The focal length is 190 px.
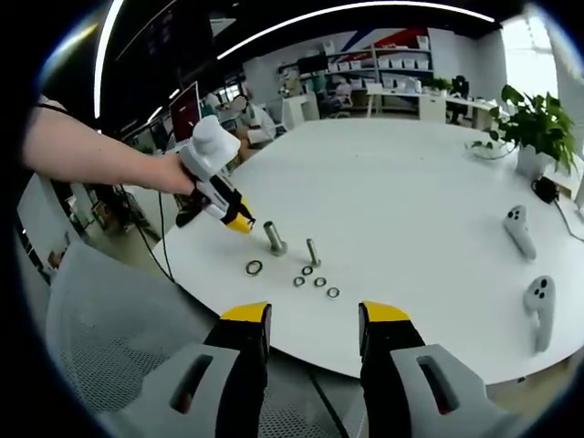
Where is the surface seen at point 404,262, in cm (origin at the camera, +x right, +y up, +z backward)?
(16.1, -7.0, -28.3)

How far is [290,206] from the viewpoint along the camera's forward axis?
469mm

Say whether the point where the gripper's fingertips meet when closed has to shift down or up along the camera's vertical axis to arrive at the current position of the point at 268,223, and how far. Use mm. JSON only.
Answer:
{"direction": "up", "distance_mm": 50}

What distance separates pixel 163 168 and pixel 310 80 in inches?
174.42

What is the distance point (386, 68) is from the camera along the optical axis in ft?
11.240

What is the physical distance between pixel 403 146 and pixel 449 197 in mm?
328

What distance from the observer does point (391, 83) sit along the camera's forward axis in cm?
363.6

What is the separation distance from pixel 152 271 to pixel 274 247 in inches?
15.02

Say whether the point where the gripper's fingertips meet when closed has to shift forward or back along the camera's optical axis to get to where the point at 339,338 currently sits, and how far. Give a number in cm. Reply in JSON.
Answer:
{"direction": "forward", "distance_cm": 9.1}

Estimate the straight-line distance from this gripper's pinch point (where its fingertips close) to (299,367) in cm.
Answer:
15.5

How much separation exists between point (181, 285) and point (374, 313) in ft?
1.354

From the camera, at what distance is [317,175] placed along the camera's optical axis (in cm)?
55.7

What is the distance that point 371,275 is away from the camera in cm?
28.1

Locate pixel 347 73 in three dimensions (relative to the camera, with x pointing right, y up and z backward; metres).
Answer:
(1.080, 3.869, -3.946)

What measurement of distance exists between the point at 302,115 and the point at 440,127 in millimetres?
3301

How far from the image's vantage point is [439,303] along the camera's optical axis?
0.694 feet

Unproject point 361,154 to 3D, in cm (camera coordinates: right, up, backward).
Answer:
(18.8, 22.1, -61.0)

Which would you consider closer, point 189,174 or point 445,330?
point 445,330

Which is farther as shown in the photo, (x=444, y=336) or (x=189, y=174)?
(x=189, y=174)

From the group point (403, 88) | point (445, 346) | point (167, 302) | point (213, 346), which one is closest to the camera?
point (213, 346)

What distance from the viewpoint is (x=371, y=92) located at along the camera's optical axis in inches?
87.73

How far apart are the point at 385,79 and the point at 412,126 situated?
4.435m

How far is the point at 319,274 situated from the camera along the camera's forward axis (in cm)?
30.6

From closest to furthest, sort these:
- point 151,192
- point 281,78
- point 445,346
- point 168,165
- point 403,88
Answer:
point 445,346, point 168,165, point 151,192, point 403,88, point 281,78

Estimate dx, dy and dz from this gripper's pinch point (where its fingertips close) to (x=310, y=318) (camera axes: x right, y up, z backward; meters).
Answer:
(-0.005, -0.086, -0.123)

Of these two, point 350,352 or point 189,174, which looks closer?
point 350,352

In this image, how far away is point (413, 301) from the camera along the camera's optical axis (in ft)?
0.750
